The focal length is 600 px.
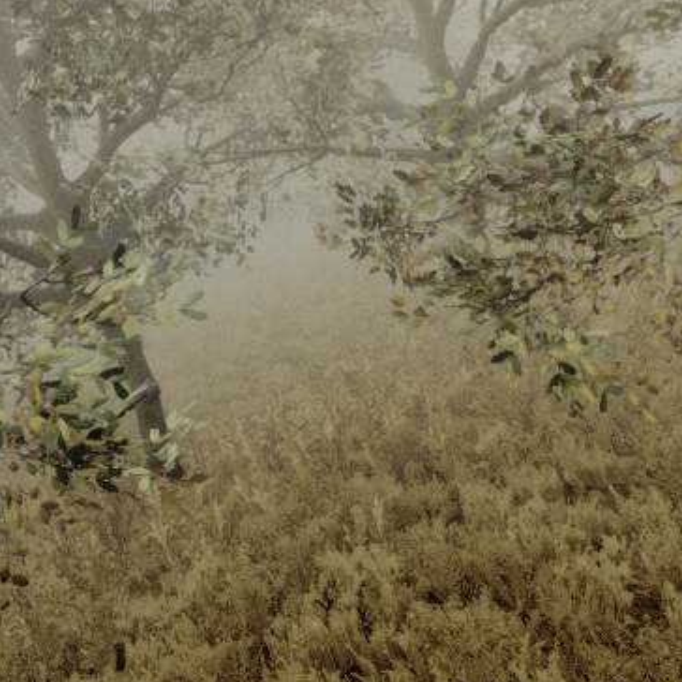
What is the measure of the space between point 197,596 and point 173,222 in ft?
18.0

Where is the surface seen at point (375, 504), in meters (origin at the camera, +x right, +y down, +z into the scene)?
(0.27, 1.43, 5.76)

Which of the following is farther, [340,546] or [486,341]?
[486,341]

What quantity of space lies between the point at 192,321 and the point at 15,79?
14687 millimetres

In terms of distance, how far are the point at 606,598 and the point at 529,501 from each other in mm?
1085

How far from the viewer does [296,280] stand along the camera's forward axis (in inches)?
920

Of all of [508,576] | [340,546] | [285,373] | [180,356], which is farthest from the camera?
[180,356]

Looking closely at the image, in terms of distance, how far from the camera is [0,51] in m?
7.12

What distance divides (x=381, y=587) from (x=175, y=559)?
2480 millimetres

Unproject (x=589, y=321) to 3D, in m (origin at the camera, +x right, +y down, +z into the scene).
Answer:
(2.20, -0.23, 5.78)

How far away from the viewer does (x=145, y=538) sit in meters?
6.59

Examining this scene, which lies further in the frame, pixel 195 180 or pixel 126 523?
pixel 195 180

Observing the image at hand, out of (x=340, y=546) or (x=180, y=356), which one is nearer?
(x=340, y=546)

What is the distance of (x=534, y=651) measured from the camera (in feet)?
13.3

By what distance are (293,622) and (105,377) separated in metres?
2.40

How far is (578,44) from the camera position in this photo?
8.15 meters

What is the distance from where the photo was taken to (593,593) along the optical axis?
465 centimetres

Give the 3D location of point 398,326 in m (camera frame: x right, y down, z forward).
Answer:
(1.05, -0.35, 12.07)

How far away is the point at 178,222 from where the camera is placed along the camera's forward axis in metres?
8.83

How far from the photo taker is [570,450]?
6384 millimetres

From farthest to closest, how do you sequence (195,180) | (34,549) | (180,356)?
(180,356) > (195,180) > (34,549)

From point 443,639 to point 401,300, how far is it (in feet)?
9.33

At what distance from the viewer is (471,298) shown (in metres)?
5.57
